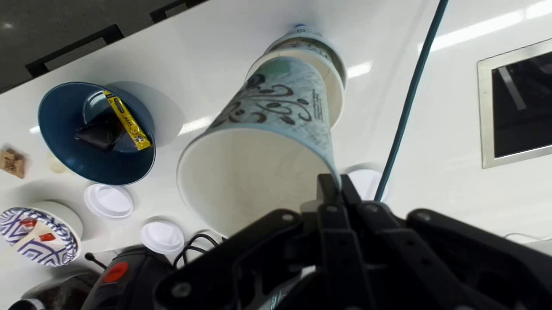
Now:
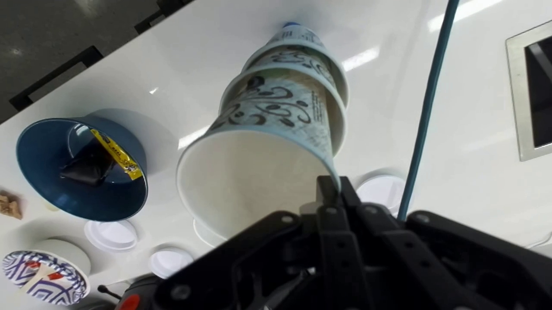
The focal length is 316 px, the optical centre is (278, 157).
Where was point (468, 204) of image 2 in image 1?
[436, 204]
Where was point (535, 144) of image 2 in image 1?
[496, 155]
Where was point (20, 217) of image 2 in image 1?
[21, 176]
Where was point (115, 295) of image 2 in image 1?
[101, 264]
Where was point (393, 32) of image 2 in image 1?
[386, 43]
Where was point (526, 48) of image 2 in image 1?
[493, 70]
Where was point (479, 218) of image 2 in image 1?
hidden
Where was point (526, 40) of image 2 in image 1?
[493, 63]
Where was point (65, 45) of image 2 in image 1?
[71, 24]
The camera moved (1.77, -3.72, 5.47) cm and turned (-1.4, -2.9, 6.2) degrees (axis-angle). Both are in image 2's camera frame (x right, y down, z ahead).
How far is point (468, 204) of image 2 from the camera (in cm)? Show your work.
Match in image 1: (436, 204)
Lens distortion: small
Corrected for the turn = (436, 204) rotated by (1.4, 2.9, -6.2) degrees = (460, 179)
Shift in y = 179 - 204 = -25 px
Pixels from centre = 179 - 157 = 22 px
Depth = (focal length · move down - pixels from centre · move ahead) / shift = (316 · (-3.72) - 22 · 5.47) / (-25) = (-1175.52 - 120.34) / (-25) = -1295.86 / (-25) = 51.8 cm
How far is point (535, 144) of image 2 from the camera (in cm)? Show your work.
Match in image 1: (496, 155)
Lens distortion: small
Corrected for the turn = (496, 155) rotated by (1.4, 2.9, -6.2) degrees = (519, 122)
Shift in y = 122 - 144 = -22 px
Pixels from centre = 122 - 157 = -35 px
Depth = (focal length · move down - pixels from centre · move ahead) / shift = (316 · (-3.72) - (-35) · 5.47) / (-22) = (-1175.52 - (-191.45)) / (-22) = -984.07 / (-22) = 44.7 cm
